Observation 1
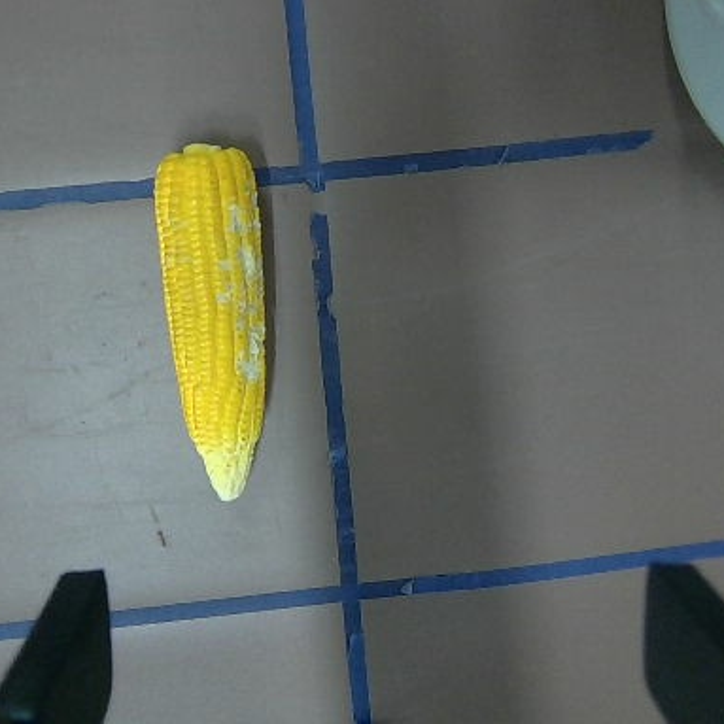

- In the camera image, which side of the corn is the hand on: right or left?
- Right.
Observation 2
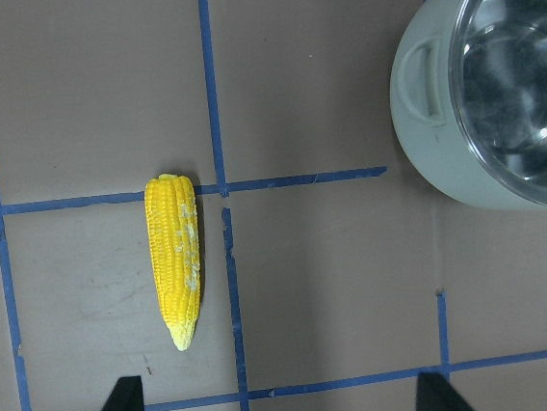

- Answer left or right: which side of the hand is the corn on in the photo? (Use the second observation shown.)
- Left.
